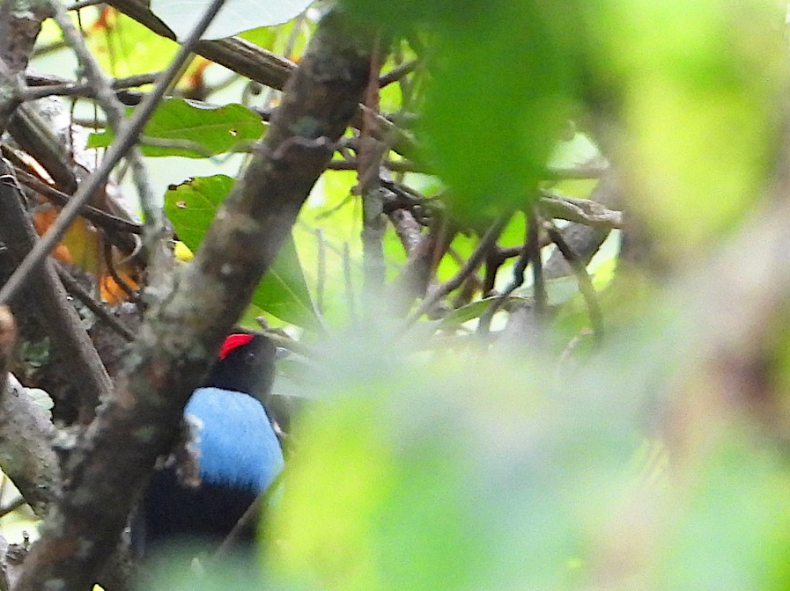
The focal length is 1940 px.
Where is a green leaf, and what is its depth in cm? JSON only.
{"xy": [192, 130], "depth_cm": 68.1}
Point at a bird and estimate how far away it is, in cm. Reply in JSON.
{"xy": [217, 456], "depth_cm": 79.1}
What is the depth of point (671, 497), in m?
0.364
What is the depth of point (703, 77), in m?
0.368
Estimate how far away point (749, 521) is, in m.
0.360
